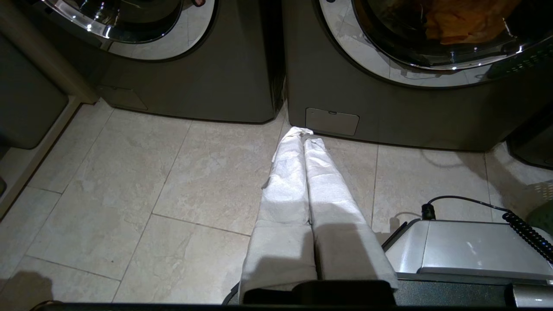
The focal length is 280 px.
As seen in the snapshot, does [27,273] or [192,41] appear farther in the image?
[27,273]

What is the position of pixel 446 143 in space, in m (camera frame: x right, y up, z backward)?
(0.585, 0.053, -0.963)

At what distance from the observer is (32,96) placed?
1.205 m

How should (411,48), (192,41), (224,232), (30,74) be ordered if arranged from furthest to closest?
(30,74) → (224,232) → (192,41) → (411,48)

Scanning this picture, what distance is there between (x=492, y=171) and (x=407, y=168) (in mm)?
277

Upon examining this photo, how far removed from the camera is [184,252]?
962mm

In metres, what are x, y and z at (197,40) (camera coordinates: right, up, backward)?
(-0.219, 0.333, -0.797)

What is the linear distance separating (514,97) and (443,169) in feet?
1.062

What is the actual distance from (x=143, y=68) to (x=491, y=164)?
4.072 feet

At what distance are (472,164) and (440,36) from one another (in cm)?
51.1

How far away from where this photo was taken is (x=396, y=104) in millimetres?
829

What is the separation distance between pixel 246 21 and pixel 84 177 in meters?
0.967

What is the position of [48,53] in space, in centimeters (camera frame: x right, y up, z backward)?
(-91.1, 42.5, -114.2)

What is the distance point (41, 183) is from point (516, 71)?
1.681 meters

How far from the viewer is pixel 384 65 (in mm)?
689

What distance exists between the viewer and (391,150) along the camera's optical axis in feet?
3.401

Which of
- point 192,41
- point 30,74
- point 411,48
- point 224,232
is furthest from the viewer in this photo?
point 30,74

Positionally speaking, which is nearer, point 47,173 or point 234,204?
point 234,204

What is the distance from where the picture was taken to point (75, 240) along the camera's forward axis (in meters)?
1.058

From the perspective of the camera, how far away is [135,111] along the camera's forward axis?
4.335 feet

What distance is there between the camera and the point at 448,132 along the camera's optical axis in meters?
0.905

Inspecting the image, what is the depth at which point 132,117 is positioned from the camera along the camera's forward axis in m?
1.311

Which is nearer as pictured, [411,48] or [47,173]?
[411,48]
